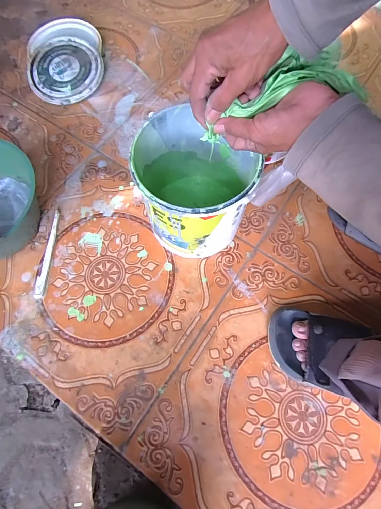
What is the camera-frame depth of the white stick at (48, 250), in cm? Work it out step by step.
Opposite edges: (57, 208), (37, 300)
Actual span across the line of sight ≈ 17.6 cm
Span in the image = √((57 − 37)² + (300 − 208)²) = 94 px
Focal length ≈ 270 px
Depth = focal length × actual span / span in the image = 270 × 17.6 / 94 = 50.6 cm
